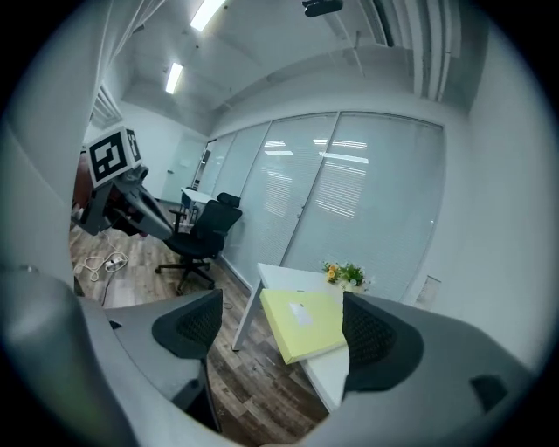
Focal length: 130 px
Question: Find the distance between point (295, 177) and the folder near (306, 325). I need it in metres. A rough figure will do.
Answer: Roughly 1.38 metres.

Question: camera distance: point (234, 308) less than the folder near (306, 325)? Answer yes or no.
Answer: No.

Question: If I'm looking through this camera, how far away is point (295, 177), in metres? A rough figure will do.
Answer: Roughly 1.42 metres.

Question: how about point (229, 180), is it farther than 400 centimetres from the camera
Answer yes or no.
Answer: No.

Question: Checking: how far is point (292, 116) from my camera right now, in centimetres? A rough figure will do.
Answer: Roughly 163 centimetres.

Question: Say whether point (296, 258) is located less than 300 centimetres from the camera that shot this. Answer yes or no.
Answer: Yes.

